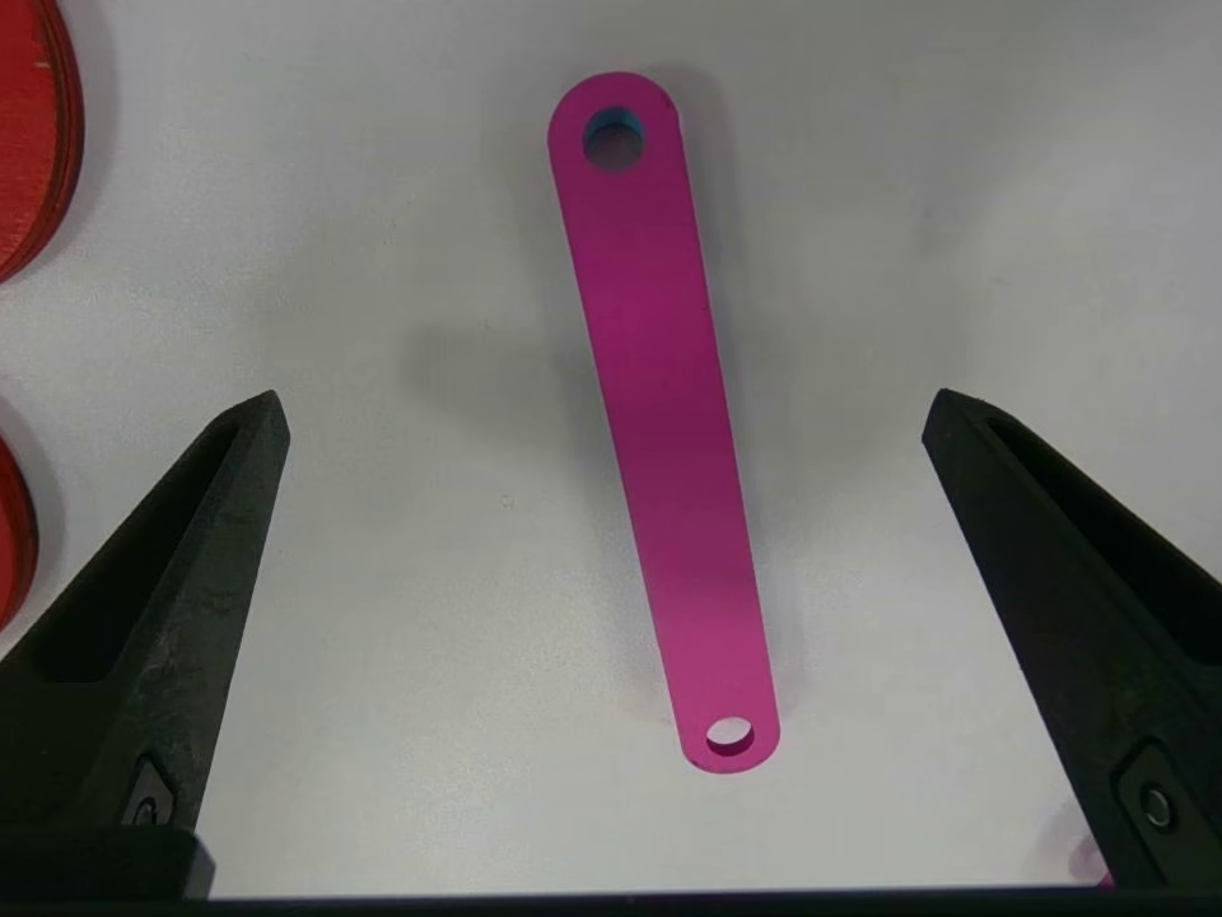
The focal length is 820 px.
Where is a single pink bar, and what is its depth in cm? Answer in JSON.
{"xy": [667, 432], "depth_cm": 14.1}
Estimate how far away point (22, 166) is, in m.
0.13
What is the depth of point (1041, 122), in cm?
13.4
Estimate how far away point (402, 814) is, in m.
0.18
